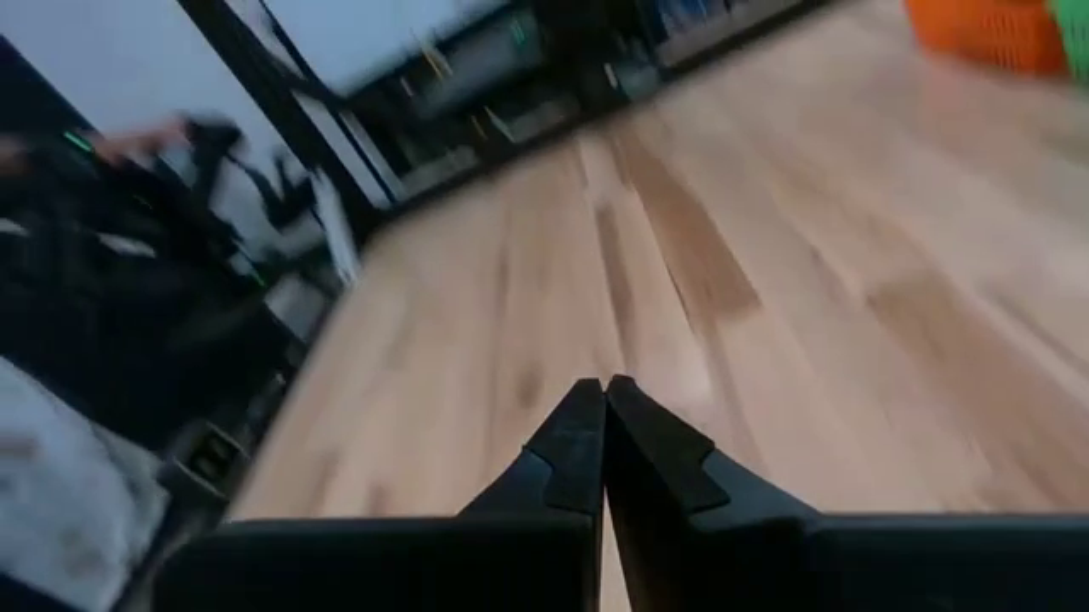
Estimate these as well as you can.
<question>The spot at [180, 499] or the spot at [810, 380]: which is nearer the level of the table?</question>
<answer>the spot at [810, 380]</answer>
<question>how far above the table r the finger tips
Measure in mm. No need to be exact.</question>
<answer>about 141 millimeters</answer>
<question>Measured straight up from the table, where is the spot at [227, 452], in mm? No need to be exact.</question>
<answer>about 24 millimeters</answer>
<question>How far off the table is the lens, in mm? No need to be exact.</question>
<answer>about 215 millimeters</answer>
